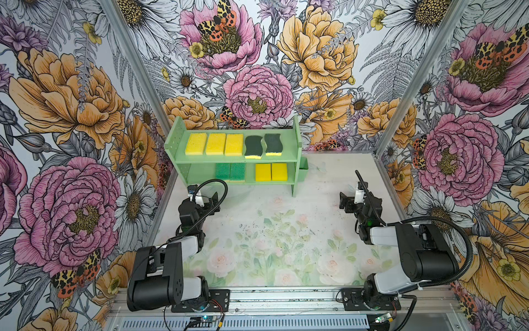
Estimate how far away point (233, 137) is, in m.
0.896
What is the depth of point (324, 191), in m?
1.105
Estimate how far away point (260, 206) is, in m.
1.017
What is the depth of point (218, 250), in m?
0.874
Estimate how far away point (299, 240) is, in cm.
90.3
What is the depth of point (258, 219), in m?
0.968
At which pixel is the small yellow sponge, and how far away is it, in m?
(262, 170), 0.960 m
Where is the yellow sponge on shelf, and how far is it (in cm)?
(279, 170), 96.2 cm
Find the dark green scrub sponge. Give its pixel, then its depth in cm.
(274, 148), 84.6 cm
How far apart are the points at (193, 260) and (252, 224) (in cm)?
27.8
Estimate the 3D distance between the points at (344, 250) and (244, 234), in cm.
42.8
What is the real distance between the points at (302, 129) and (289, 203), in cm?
42.3
